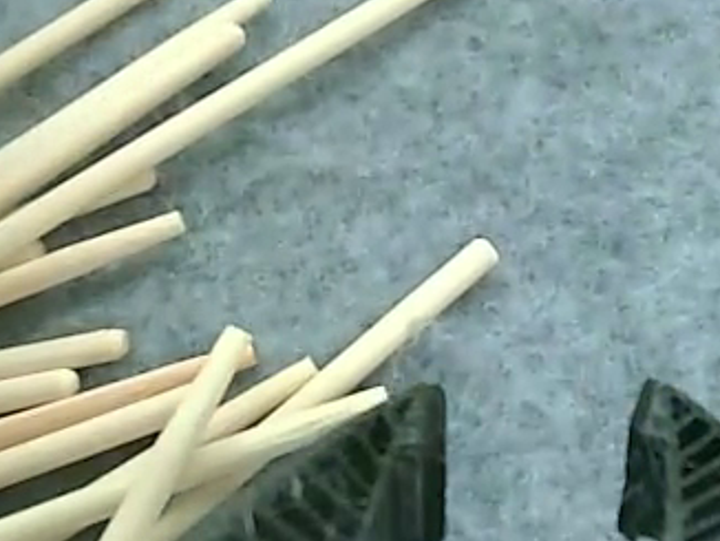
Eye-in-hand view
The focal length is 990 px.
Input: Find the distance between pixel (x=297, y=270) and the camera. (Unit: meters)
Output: 0.178 m
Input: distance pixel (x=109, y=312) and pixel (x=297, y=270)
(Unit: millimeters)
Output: 33 mm
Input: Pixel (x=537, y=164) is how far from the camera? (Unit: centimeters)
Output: 17.7 cm
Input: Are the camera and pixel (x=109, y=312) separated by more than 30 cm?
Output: no
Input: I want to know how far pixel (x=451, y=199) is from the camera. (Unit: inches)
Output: 7.0 in
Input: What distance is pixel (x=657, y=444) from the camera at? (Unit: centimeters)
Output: 11.2 cm
